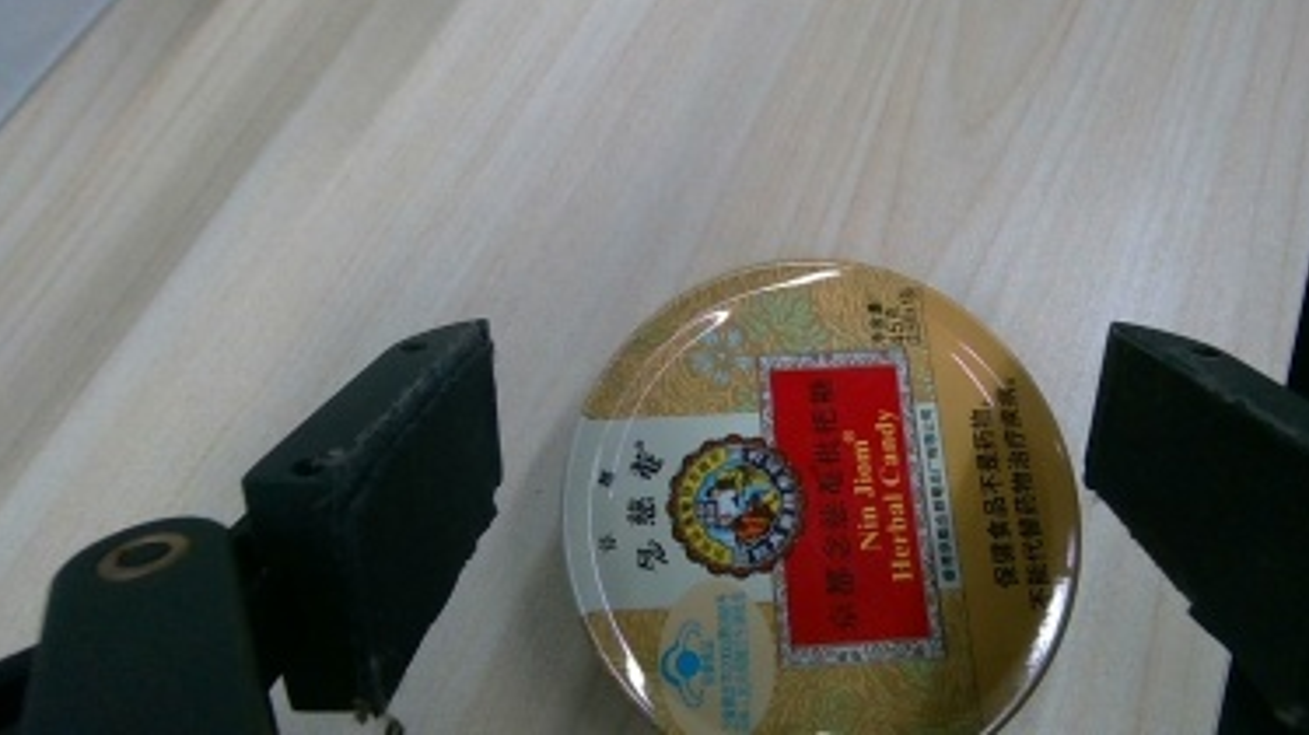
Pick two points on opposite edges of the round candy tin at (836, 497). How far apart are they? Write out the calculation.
True size: about 6.9 cm
Edges: (565, 497), (1076, 497)
Size in the image = 1076 - 565 = 511 px
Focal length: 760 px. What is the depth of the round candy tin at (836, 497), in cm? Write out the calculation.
Distance from the camera = focal length * true size / size in the image = 760 * 6.9 / 511 = 10.3 cm
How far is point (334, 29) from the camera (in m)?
0.151
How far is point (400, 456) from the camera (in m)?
0.070
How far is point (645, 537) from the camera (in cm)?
10.0
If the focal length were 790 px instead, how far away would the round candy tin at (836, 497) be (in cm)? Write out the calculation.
Distance from the camera = focal length * true size / size in the image = 790 * 6.9 / 511 = 10.7 cm
